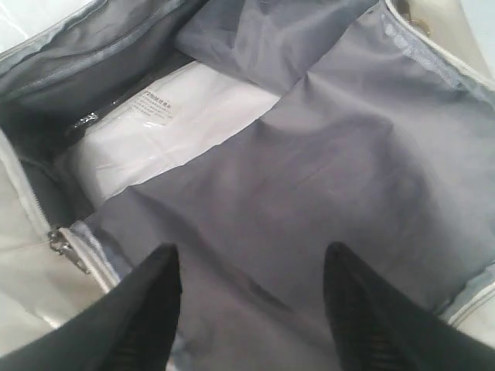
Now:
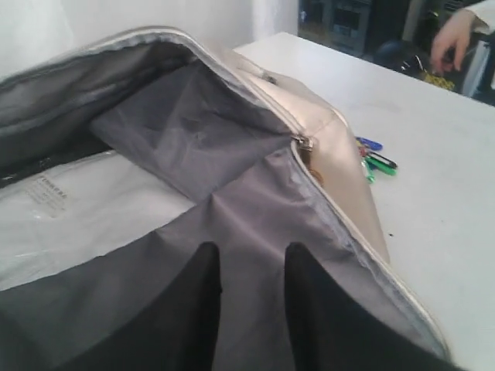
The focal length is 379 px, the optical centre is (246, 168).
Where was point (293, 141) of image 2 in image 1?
out of view
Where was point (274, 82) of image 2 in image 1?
out of view
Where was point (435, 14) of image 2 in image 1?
out of view
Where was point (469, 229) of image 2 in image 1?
out of view
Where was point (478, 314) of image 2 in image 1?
out of view
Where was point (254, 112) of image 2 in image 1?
out of view
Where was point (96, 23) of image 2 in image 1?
out of view
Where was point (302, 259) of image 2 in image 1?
on the gripper
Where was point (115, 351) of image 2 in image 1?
on the gripper
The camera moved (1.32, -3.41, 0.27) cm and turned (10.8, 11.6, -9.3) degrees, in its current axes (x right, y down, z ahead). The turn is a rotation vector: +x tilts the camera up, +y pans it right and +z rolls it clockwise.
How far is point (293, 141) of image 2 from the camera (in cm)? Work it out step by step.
In image 1: out of view, so can't triangulate
Estimated depth ≈ 30.6 cm
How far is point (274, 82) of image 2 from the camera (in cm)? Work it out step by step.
In image 1: out of view, so can't triangulate
Estimated depth ≈ 35.8 cm
